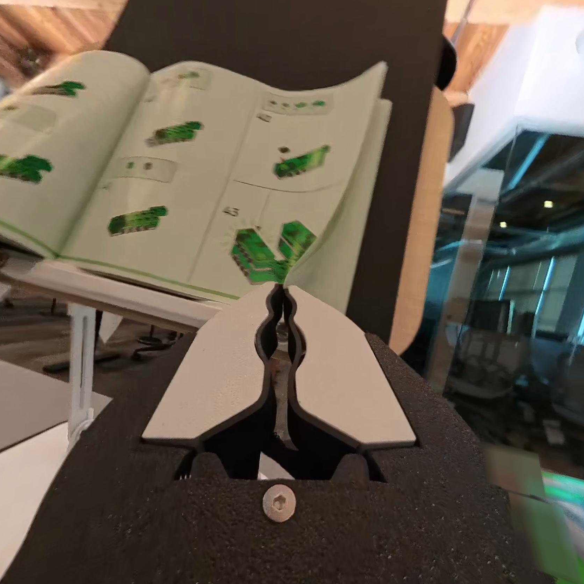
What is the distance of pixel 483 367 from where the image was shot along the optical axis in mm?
2823

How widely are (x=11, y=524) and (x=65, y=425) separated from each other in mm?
117

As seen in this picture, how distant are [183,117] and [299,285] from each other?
0.536 feet

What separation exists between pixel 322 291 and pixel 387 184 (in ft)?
0.286

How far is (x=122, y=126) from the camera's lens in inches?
8.62

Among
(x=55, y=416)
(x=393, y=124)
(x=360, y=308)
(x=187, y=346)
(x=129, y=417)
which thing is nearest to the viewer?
(x=129, y=417)

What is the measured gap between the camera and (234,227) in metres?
0.186

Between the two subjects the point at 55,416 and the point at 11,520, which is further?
the point at 55,416

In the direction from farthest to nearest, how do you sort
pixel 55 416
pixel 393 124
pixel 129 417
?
pixel 55 416, pixel 393 124, pixel 129 417

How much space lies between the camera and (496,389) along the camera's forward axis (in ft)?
8.009

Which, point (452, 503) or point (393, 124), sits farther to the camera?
point (393, 124)

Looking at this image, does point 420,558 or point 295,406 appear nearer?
point 420,558

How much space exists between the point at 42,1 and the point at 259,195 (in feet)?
14.603

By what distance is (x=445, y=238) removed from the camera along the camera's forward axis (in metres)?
3.740

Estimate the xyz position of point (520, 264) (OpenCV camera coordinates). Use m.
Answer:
(3.546, -0.405, 4.575)

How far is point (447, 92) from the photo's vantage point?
328.3 cm

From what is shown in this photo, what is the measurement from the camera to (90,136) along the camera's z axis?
0.195 metres

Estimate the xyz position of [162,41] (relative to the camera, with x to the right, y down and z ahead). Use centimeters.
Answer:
(-11.2, -21.4, 25.2)

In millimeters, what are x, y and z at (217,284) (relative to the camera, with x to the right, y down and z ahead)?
(-46, -4, 173)

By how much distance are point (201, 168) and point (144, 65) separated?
12.6 centimetres

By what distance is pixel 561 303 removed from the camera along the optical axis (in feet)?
13.136

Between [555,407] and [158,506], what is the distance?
364.1cm

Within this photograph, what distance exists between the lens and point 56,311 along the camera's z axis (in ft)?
10.438
